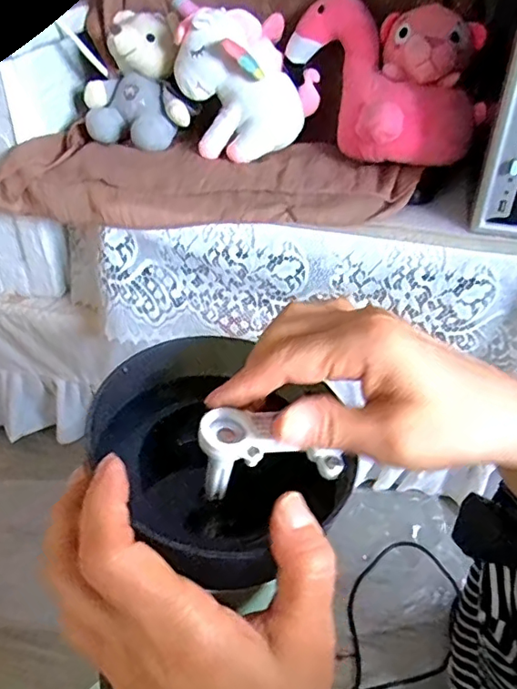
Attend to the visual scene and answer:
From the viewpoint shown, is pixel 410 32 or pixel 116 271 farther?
pixel 116 271

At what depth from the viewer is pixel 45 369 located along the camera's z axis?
39.76 inches

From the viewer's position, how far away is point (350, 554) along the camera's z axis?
0.912 m

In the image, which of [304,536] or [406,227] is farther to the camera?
[406,227]

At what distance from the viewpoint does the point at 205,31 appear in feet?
2.331

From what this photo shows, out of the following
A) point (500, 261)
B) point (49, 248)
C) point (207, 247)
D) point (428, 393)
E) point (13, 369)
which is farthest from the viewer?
point (13, 369)

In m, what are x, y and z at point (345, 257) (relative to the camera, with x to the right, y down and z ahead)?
(0.110, -0.111, 0.696)

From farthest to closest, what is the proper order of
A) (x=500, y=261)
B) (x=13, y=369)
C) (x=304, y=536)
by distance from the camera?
(x=13, y=369) → (x=500, y=261) → (x=304, y=536)

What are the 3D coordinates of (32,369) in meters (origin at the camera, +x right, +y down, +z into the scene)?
(-0.414, 0.047, 1.015)

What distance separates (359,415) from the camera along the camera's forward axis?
9.06 inches

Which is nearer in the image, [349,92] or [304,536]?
[304,536]

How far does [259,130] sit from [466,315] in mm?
376

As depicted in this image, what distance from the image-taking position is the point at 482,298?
0.687 metres

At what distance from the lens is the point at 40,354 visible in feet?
3.248

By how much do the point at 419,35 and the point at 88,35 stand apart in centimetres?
48.4

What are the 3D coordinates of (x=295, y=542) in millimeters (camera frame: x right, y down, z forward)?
(13, 71, 195)

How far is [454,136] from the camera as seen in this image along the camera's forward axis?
71.2cm

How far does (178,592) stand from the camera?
186 mm

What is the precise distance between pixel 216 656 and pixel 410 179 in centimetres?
67.1

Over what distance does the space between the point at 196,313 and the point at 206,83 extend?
316 mm

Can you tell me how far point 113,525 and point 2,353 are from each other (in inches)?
36.06

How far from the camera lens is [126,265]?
0.783 meters

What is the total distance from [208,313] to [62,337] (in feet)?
0.964
